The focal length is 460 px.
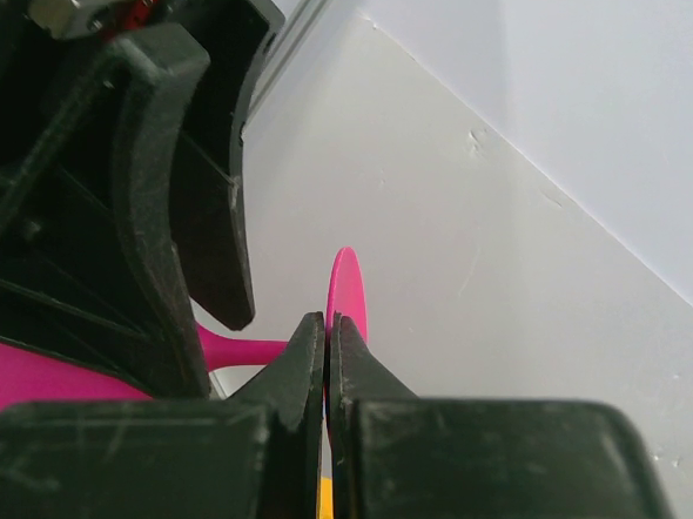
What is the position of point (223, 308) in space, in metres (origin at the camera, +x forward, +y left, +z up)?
(0.187, 0.050, -0.020)

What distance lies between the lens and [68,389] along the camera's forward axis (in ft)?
0.483

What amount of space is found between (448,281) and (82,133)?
52.8 centimetres

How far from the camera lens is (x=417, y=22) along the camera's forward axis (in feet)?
2.121

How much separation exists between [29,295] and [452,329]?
51.4cm

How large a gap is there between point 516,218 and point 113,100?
52.2cm

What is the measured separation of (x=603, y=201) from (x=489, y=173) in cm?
13.1

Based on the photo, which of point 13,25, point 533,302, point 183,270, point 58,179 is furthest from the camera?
point 533,302

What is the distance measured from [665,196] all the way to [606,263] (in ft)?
0.277

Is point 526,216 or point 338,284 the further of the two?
point 526,216

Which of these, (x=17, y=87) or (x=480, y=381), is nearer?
(x=17, y=87)

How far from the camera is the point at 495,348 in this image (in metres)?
0.546

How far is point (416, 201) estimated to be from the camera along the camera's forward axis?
2.040ft

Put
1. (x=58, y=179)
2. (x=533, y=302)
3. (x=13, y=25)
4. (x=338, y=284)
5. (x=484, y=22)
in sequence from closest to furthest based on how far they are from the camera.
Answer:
(x=13, y=25) < (x=58, y=179) < (x=338, y=284) < (x=533, y=302) < (x=484, y=22)

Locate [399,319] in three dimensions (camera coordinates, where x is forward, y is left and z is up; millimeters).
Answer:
(619, -71, -81)

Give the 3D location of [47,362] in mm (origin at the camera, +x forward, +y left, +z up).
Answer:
(146, 98, -34)

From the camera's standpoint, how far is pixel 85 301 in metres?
0.125

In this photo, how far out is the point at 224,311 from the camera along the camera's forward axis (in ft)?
0.614

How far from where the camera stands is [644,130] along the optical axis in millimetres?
484

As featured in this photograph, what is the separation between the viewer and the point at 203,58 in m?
0.092

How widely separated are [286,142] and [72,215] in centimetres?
67.6

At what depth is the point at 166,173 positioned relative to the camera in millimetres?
105
